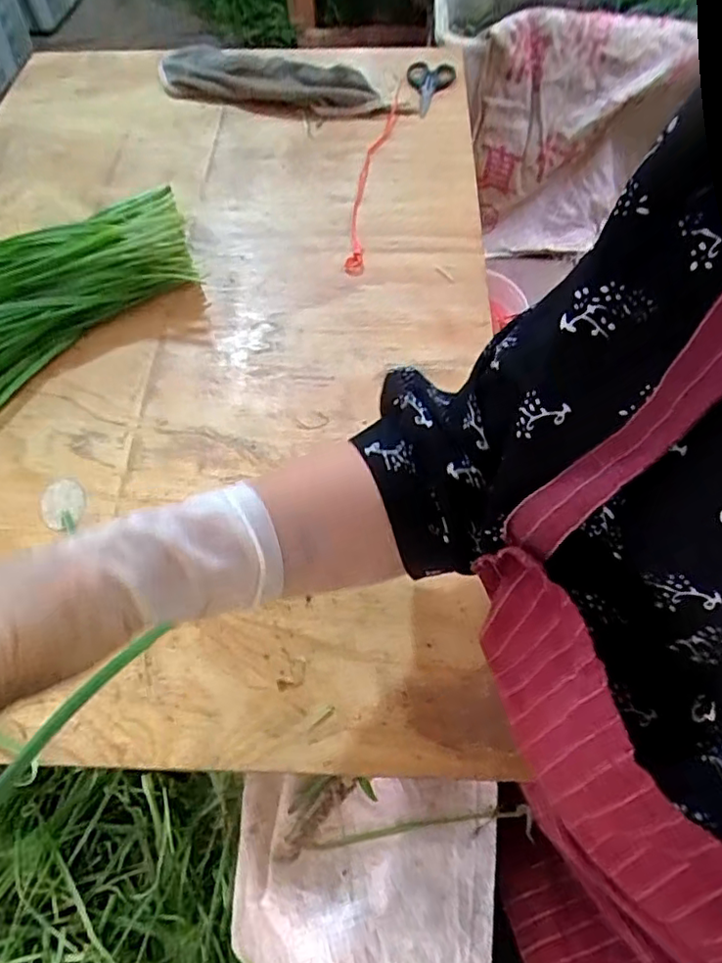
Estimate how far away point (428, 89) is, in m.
0.80
